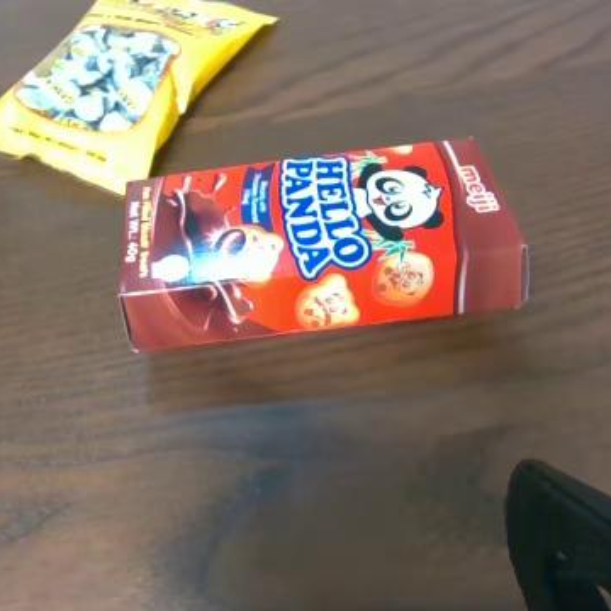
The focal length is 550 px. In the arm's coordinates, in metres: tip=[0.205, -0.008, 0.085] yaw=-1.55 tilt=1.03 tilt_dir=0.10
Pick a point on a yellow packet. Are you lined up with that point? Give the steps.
Yellow packet: pixel (87, 116)
Spot straight below the gripper: (270, 583)
Offset right in the picture ~ -0.084 m
Offset up in the picture ~ 0.211 m
Picture right, in the arm's axes = (cos(yaw), sin(yaw)) = (cos(-1.55), sin(-1.55)) = (0.021, -1.000)
Picture up, in the arm's axes = (-sin(yaw), cos(yaw)) = (1.000, 0.021)
Move = offset right * picture right + offset up * picture up = -0.084 * (0.021, -1.000) + 0.211 * (1.000, 0.021) = (0.209, 0.088) m
New position = tip + move = (0.205, -0.008) + (0.209, 0.088) = (0.414, 0.080) m
Length of the move = sqrt(0.209**2 + 0.088**2) = 0.227 m
Lined up (within 0.02 m)? 0.227 >= 0.02, so no
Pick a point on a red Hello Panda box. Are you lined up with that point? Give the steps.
Red Hello Panda box: pixel (355, 238)
Spot straight below the gripper: (270, 583)
Offset right in the picture ~ 0.036 m
Offset up in the picture ~ 0.102 m
Picture right, in the arm's axes = (cos(yaw), sin(yaw)) = (cos(-1.55), sin(-1.55)) = (0.021, -1.000)
Picture up, in the arm's axes = (-sin(yaw), cos(yaw)) = (1.000, 0.021)
Move = offset right * picture right + offset up * picture up = 0.036 * (0.021, -1.000) + 0.102 * (1.000, 0.021) = (0.103, -0.034) m
New position = tip + move = (0.205, -0.008) + (0.103, -0.034) = (0.308, -0.042) m
Length of the move = sqrt(0.103**2 + (-0.034)**2) = 0.108 m
Lined up (within 0.02 m)? 0.108 >= 0.02, so no
